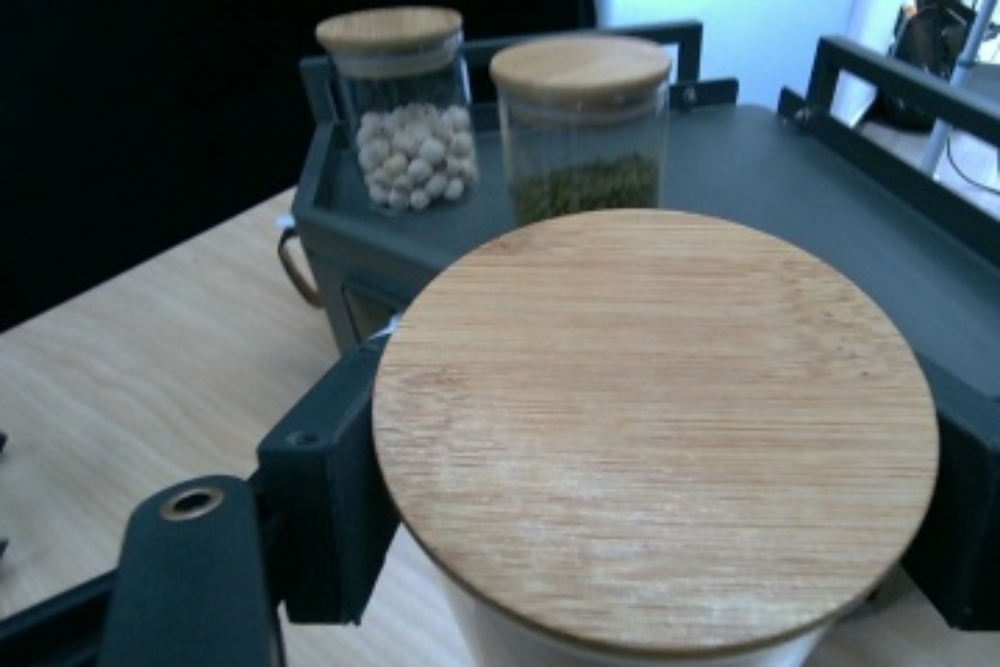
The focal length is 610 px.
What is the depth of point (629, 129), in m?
0.212
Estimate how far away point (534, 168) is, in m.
0.224
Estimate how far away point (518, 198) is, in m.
0.240
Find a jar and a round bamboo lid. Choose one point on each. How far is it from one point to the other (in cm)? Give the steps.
Jar: at (393, 45), depth: about 25.9 cm
Round bamboo lid: at (656, 418), depth: about 6.9 cm
Gap across the image: about 15.9 cm
Depth gap = 25.9 - 6.9 = 19.0 cm
Total distance = sqrt(gap across the image^2 + depth gap^2) = sqrt(15.9^2 + 19.0^2) = 24.8 cm
